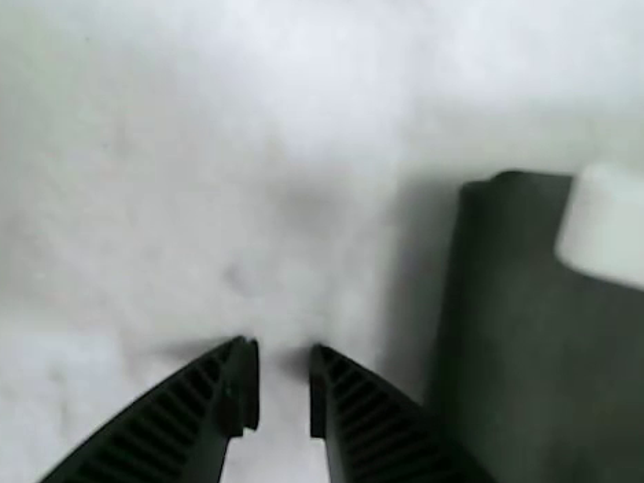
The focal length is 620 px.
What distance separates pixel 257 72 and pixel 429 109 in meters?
0.028

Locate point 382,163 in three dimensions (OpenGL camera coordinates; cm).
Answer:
(1.0, 1.3, -10.5)

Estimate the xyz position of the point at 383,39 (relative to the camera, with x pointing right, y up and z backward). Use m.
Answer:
(0.009, 0.030, -0.095)

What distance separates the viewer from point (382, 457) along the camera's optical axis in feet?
0.307

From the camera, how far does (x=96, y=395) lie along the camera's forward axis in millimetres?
124

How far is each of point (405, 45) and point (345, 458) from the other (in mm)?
63

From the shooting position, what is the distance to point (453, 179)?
109mm

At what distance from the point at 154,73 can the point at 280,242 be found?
3.5 cm

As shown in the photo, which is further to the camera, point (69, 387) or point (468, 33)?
point (69, 387)

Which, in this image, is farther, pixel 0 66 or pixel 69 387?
pixel 69 387

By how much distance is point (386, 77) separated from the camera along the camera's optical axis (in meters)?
0.098

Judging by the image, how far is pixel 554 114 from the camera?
0.339ft

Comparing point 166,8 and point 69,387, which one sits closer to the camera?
point 166,8

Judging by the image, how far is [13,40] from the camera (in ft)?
0.304

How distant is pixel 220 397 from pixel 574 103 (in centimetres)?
7.6

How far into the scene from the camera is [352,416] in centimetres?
10.2

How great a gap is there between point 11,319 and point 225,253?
4.4 centimetres

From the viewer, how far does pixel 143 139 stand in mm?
101

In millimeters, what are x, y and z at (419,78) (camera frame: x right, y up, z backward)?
(15, 25, -99)

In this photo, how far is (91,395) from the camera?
124mm
